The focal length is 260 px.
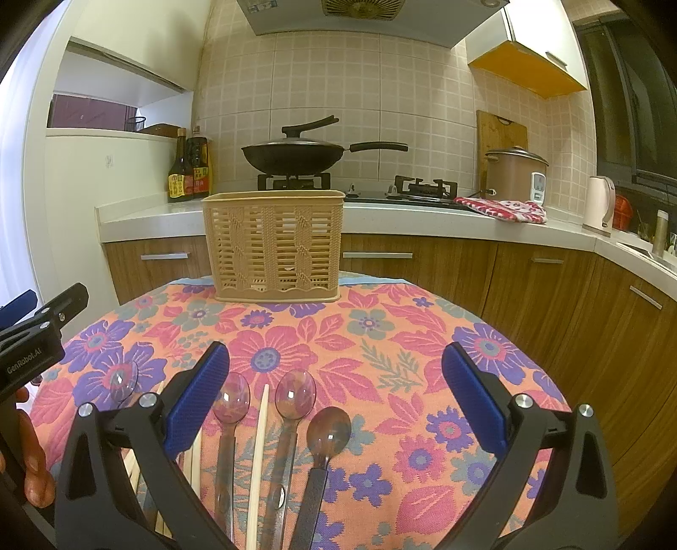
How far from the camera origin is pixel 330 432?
17.2cm

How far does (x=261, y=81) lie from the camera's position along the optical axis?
0.839 m

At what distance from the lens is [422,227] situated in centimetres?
49.4

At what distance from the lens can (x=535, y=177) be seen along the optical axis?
0.680 meters

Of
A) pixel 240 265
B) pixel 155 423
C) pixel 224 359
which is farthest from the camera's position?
pixel 240 265

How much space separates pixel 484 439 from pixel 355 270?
18.69 inches

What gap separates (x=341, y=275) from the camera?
45.5 centimetres

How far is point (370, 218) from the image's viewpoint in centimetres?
48.4

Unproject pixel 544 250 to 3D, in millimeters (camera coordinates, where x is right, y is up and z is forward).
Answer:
(556, 67, 534)

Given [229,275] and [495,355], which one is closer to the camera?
[495,355]

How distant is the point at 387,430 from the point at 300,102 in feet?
3.654

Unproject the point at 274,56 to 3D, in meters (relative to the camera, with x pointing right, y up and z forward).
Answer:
(-0.269, 0.938, 0.796)

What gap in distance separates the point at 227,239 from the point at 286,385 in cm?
20.5

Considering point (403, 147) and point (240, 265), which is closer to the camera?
point (240, 265)

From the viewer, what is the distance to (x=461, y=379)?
0.282 feet

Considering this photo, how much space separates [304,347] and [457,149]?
1112 millimetres

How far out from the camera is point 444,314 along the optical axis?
13.24 inches

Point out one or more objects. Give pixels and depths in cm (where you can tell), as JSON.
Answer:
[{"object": "wok", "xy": [296, 157], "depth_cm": 63.9}, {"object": "single chopstick", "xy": [260, 444], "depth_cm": 15.7}, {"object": "kettle", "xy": [598, 205]}, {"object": "brown spoon", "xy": [328, 430], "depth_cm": 17.4}, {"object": "rice cooker", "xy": [513, 174], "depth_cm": 73.3}, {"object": "kitchen counter", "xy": [380, 218], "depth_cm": 48.5}]
